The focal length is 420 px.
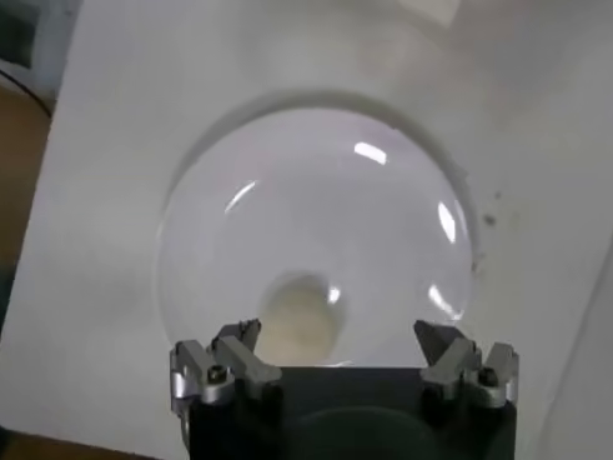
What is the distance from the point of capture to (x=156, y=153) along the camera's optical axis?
1.341 ft

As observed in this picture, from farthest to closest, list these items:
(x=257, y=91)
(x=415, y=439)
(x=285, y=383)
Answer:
(x=257, y=91)
(x=285, y=383)
(x=415, y=439)

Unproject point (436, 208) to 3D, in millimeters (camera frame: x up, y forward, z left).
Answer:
(23, 425, -135)

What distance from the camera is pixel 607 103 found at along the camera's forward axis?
43.9 cm

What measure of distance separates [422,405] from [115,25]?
419 millimetres

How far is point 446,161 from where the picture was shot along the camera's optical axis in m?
0.434

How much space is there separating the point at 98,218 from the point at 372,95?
0.981ft

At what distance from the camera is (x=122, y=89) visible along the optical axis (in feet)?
1.312

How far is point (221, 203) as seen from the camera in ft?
1.345

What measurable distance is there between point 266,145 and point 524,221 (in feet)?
0.958

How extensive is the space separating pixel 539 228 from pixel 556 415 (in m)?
0.224

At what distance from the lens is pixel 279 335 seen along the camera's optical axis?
17.08 inches

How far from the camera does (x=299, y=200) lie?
42.0 cm

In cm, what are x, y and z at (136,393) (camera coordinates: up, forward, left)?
(-17.0, 43.4, 17.7)

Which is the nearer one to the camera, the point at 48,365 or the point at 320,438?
the point at 320,438

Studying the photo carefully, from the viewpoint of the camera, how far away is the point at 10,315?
415mm

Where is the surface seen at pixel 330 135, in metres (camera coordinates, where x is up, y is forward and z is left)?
(0.093, 0.408, -0.024)

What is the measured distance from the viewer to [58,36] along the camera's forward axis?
855 millimetres

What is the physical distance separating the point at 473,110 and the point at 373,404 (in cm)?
37.5

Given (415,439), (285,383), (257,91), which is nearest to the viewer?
(415,439)

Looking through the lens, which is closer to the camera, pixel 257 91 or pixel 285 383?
pixel 285 383

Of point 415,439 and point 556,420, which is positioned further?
point 556,420

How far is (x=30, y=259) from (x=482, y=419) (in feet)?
1.407
